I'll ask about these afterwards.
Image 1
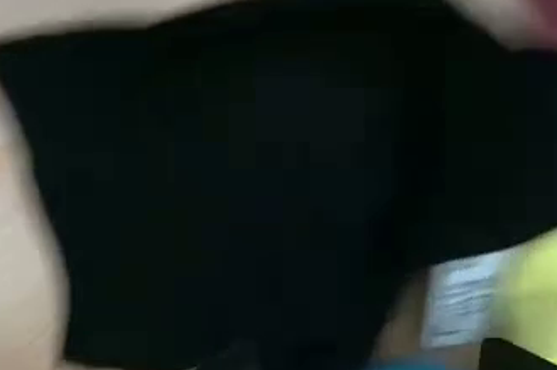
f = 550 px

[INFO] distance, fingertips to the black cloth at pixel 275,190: 115 millimetres
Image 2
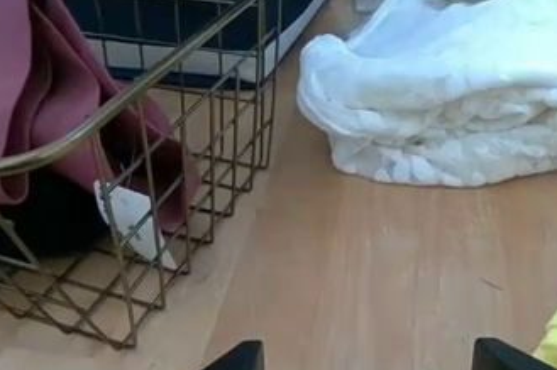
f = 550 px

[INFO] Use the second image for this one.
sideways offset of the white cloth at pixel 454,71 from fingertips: right by 64 millimetres
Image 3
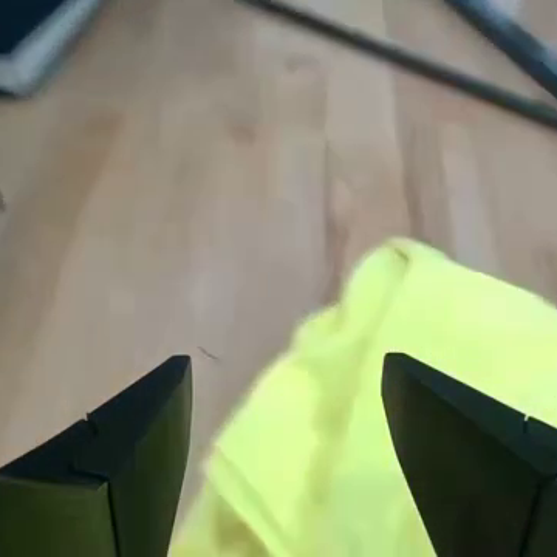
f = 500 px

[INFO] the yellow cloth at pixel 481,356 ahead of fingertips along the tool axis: 60 millimetres
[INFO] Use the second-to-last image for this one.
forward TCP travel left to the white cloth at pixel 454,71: 212 millimetres
